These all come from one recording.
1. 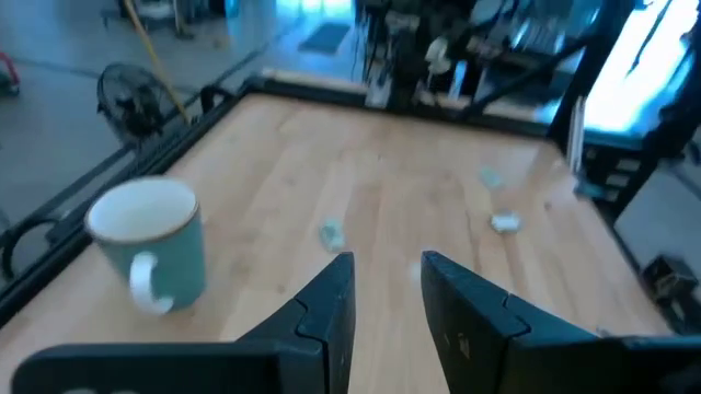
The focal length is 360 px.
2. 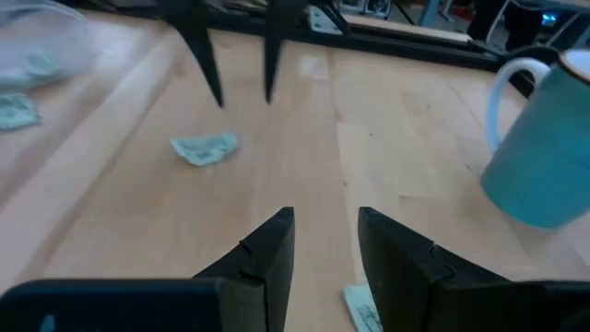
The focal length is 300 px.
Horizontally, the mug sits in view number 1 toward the left.
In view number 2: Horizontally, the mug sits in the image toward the right.
